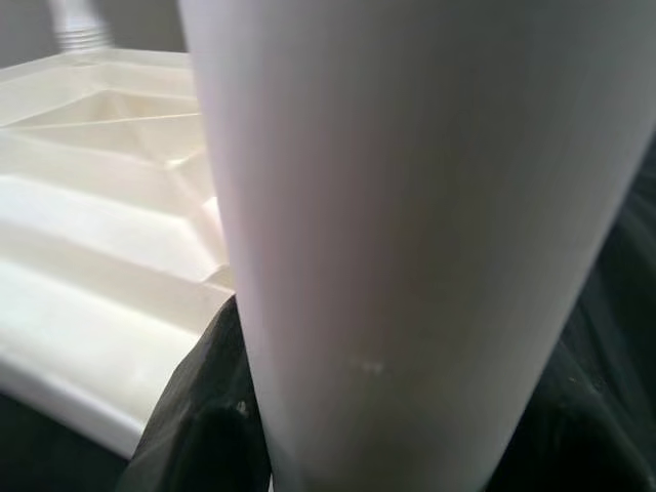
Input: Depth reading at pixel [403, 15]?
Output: Roughly 3.7 cm.
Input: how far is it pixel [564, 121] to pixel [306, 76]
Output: They're about 2.6 cm apart.
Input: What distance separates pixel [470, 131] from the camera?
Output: Around 4.0 cm.
